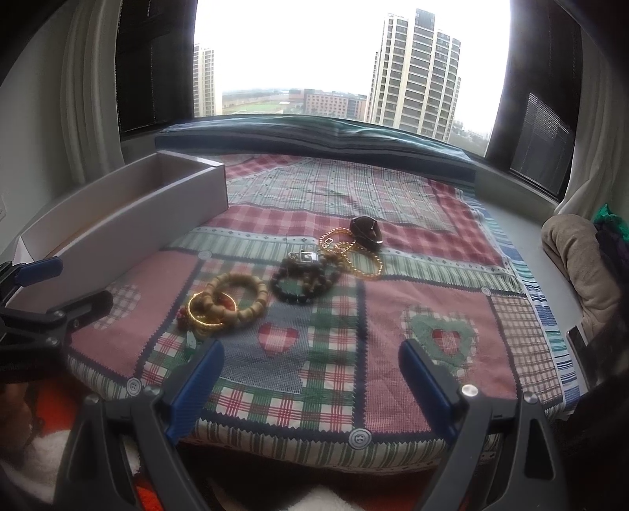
Need depth of the spot at x=122, y=300 from the camera. Roughly is fine. Reply in plain English.
=> Around 278 mm.
I'd like to know the distance between the spot at x=245, y=391 and the spot at x=482, y=374. Roughly is fine. Reply in plain English.
=> 292 mm
What's the camera's distance to the spot at x=482, y=374? Roughly is fine. Reply in plain English.
=> It's 236 mm away.
Find the depth of the spot at x=218, y=410. Roughly is fine. Reply in plain English.
=> The camera is 194 mm from the spot at x=218, y=410.
How far does the camera sit from the spot at x=303, y=78? Roughly is fine. Reply in plain English.
=> It's 676 mm away.
the camera and the spot at x=198, y=210 less than 200 mm apart? (yes/no)
=> No.
